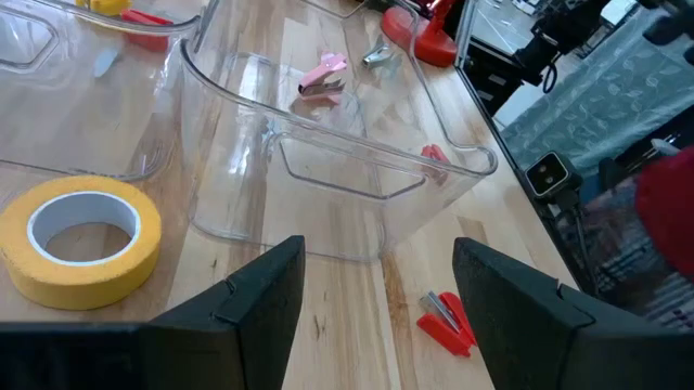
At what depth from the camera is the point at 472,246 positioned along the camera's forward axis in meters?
0.096

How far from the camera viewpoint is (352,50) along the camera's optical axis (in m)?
0.553

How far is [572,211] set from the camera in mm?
446

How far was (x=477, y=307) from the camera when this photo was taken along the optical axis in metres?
0.091

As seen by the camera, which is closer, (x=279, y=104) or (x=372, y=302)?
(x=372, y=302)

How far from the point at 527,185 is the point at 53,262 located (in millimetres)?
513

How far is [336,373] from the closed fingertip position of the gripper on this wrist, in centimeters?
12.1

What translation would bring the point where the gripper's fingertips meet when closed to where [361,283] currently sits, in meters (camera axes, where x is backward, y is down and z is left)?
(-0.140, 0.041, 0.002)

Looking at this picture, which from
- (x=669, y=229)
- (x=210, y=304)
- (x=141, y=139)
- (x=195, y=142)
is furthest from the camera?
(x=669, y=229)

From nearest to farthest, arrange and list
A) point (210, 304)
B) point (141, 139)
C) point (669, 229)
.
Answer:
point (210, 304)
point (141, 139)
point (669, 229)

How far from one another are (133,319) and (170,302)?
0.059 feet

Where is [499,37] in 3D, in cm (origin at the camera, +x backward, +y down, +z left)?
(-84.0, -38.9, -36.0)

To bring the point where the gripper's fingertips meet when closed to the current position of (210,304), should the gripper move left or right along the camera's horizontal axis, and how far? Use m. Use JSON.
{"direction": "left", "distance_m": 0.036}

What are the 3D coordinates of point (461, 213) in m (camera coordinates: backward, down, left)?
(-0.381, 0.017, -0.121)

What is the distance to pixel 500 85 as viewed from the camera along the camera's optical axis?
802 mm

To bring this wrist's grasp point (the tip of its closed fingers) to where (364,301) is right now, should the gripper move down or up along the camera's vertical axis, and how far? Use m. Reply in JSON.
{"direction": "down", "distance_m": 0.051}

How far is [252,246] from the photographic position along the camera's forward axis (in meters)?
0.233

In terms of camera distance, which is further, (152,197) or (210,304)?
(152,197)

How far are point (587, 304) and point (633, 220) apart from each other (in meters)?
0.433

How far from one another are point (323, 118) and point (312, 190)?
0.620ft

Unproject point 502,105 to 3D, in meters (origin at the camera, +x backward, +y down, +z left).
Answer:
(-0.834, -0.222, -0.364)

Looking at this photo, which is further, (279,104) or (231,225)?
(279,104)

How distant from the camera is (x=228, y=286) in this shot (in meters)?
0.072

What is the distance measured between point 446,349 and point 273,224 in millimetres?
147

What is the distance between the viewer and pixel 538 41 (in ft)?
2.467

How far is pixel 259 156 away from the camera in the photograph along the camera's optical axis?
0.192m

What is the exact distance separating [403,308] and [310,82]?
0.863ft
